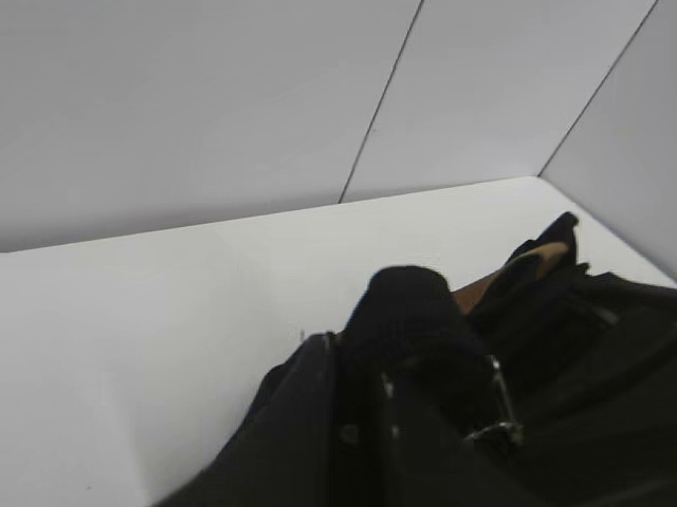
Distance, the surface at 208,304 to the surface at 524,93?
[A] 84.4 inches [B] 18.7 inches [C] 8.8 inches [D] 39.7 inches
[B] 18.7 inches
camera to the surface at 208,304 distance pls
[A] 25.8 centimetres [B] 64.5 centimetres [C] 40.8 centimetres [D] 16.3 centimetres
[C] 40.8 centimetres
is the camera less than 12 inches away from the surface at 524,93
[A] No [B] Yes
[A] No
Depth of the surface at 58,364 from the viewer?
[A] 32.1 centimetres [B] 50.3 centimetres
[A] 32.1 centimetres
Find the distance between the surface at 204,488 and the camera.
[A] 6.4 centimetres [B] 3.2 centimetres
[A] 6.4 centimetres
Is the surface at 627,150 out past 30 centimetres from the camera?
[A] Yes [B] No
[A] Yes
